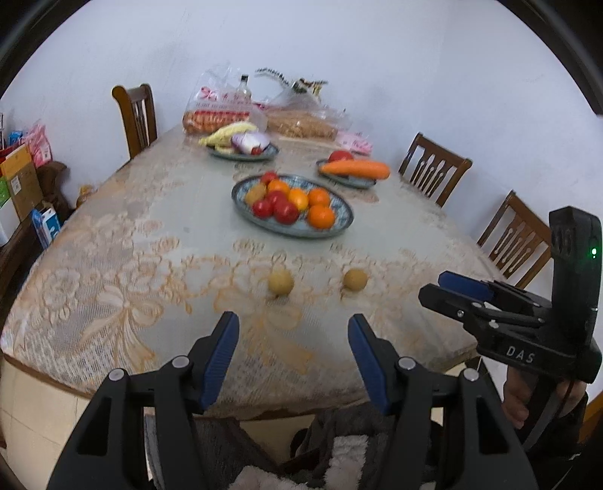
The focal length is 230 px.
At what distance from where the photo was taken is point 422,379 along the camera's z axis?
0.200ft

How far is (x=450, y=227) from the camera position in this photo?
1.512 ft

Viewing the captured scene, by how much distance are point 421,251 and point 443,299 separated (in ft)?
0.730

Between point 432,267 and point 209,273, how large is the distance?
1.001 feet

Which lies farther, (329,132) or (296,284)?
(329,132)

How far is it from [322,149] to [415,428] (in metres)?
0.769

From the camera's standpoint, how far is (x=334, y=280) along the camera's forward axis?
0.237 meters

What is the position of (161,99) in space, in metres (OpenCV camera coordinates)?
(-0.715, -0.875, 0.901)

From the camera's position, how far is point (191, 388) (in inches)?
2.44

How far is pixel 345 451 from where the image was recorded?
22.6cm

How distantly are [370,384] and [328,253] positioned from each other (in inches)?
8.03

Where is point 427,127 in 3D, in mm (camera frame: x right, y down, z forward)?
(979, -935, 1251)

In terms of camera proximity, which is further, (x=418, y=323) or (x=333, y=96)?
(x=333, y=96)

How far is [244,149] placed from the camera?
1.435 ft

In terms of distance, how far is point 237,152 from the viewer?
0.455m

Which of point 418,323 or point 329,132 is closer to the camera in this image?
point 418,323

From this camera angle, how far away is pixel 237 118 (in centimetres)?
58.4
